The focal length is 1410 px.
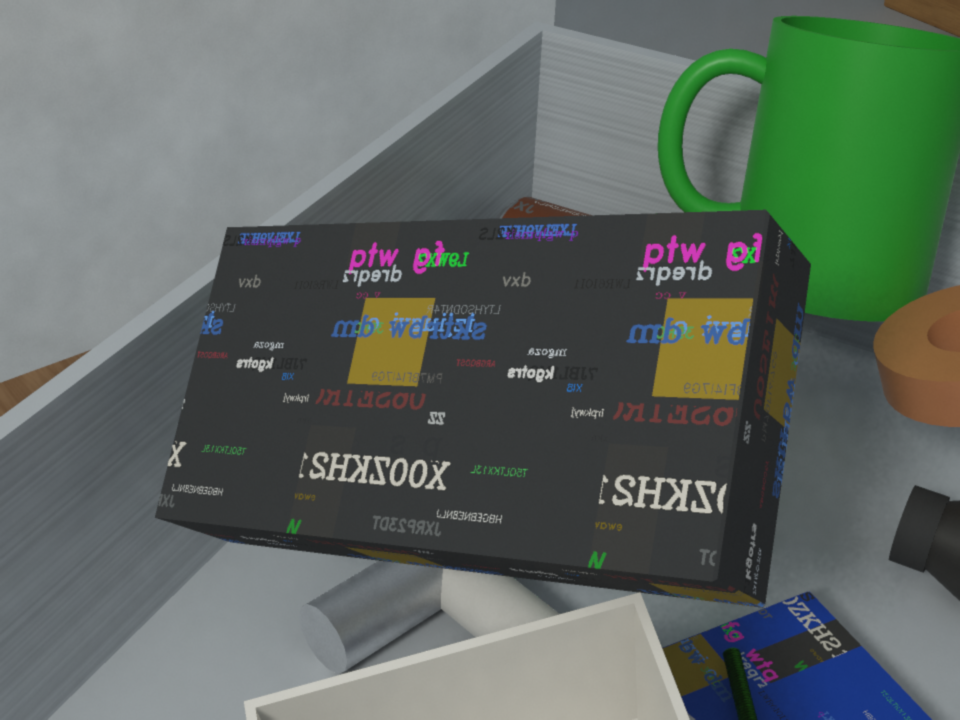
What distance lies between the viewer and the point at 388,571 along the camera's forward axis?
1.624 feet

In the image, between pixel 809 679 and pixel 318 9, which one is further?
pixel 318 9

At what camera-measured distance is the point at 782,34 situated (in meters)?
0.53

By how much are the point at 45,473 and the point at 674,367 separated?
0.20 meters

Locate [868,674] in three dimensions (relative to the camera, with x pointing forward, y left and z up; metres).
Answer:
(0.472, -0.130, -0.105)

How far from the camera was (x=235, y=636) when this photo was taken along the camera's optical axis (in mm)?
503

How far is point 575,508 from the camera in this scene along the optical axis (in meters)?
0.34

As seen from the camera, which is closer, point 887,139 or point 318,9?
point 887,139

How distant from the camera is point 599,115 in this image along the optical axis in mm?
664

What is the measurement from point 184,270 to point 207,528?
476mm

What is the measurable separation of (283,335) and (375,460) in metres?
0.05

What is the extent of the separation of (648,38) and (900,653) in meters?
2.40

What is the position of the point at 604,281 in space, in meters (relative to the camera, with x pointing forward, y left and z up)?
(0.361, -0.032, 0.020)

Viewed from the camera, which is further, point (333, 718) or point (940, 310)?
point (940, 310)

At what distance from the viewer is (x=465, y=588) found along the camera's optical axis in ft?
1.62

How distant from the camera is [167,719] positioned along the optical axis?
47.2cm

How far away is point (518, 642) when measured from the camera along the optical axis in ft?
1.20
